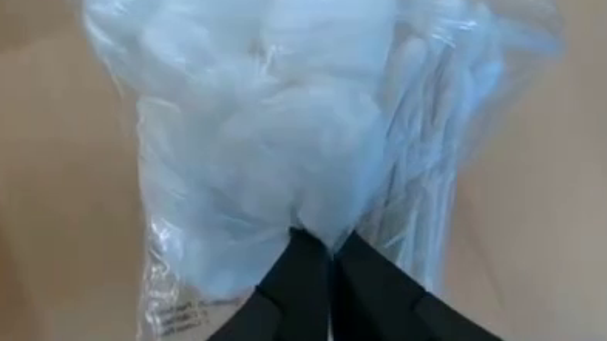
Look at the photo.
[INFO] the spot at (77, 258) z distance from camera: 155mm
[INFO] viewer distance to the spot at (397, 165): 129mm
[INFO] the spot at (292, 8)-to-spot at (535, 207) depth gap: 33mm
[INFO] the spot at (403, 37) distance from lens: 135mm
[INFO] lens-to-spot at (349, 182) distance: 120mm
[INFO] the spot at (535, 207) to the spot at (292, 8) dist: 100mm
[INFO] depth to the spot at (545, 287): 165mm
